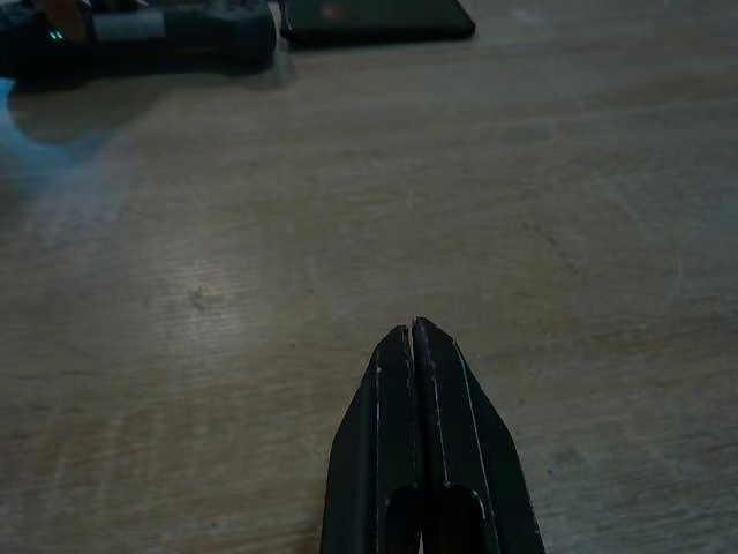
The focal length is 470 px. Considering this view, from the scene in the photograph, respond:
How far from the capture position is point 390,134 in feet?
0.862

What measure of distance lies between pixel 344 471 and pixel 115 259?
0.162 metres

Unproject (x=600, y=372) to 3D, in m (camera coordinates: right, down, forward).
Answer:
(0.075, 0.031, 0.156)

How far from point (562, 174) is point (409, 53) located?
162mm

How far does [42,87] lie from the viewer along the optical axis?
307 millimetres

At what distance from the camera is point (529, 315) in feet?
0.568

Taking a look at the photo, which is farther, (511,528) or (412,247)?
(412,247)

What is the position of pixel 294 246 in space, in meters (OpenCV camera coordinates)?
(-0.033, -0.013, 0.198)

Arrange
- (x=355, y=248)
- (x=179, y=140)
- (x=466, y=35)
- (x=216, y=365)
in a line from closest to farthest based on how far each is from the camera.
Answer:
(x=216, y=365) → (x=355, y=248) → (x=179, y=140) → (x=466, y=35)

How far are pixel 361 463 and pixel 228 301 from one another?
0.120m

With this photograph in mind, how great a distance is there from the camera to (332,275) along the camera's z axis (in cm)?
18.6

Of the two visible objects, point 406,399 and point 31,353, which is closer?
point 406,399

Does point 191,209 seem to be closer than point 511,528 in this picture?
No

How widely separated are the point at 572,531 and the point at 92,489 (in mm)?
129

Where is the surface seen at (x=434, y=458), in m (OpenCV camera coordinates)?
(0.009, 0.026, 0.069)

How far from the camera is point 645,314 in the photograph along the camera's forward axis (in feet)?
0.568

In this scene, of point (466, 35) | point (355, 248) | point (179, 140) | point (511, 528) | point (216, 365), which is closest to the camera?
point (511, 528)

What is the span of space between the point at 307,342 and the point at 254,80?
0.710ft

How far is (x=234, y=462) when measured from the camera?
13.4cm

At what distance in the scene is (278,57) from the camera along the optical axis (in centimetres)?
33.4

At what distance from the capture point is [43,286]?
181mm

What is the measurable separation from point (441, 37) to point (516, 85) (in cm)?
8.2

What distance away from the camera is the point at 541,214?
215 millimetres
